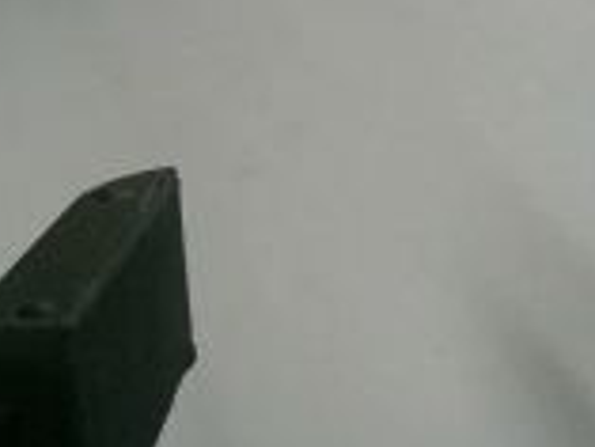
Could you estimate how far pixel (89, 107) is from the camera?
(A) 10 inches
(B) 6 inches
A
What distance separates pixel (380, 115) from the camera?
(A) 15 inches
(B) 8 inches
B
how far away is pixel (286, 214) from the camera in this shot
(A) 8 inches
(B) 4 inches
A
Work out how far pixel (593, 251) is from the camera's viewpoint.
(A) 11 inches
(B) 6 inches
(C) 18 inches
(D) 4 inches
B
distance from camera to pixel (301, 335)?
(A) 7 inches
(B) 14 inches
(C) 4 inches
A
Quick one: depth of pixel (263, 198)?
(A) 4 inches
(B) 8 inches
B
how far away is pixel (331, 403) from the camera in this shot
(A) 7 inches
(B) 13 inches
A
